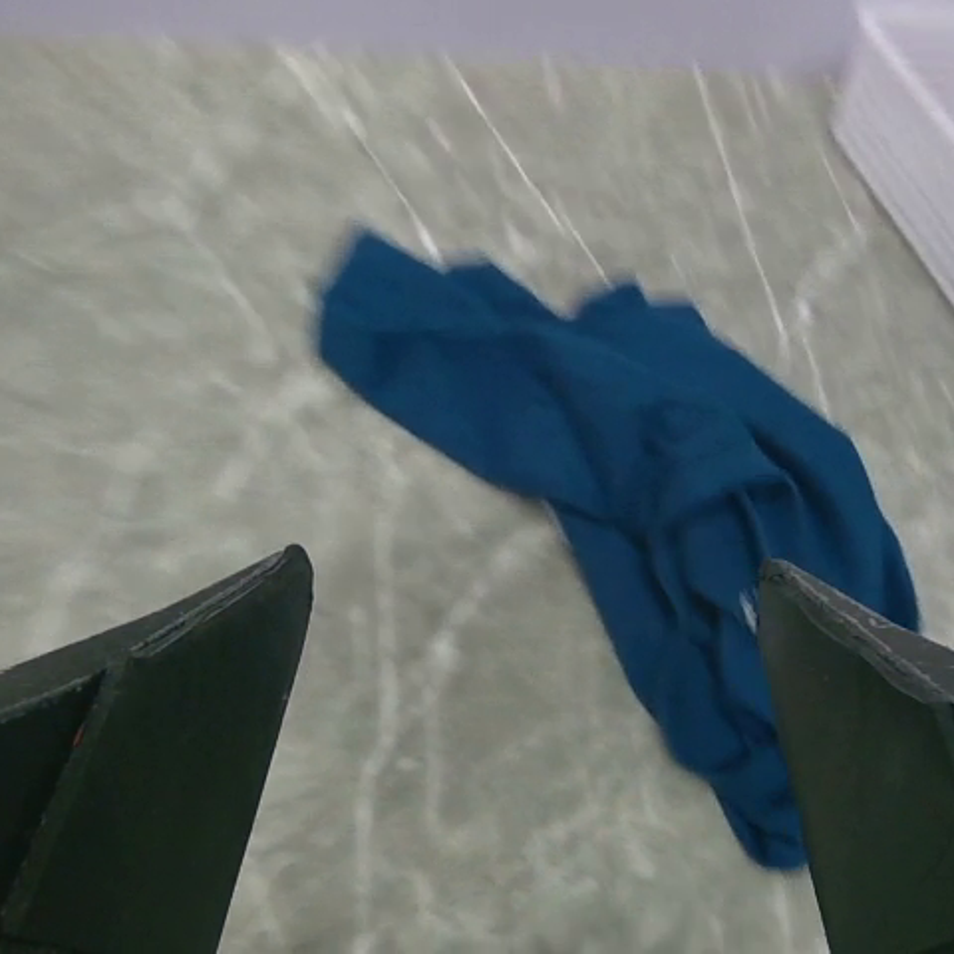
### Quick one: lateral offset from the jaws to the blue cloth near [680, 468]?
right by 2.4 in

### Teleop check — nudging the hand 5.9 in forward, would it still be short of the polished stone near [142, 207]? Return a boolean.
true

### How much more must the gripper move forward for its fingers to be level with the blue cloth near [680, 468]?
6.3 in

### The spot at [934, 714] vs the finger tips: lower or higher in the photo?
lower

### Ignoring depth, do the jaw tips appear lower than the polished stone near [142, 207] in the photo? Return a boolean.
true

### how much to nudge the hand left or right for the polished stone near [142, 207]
left by 9.3 in

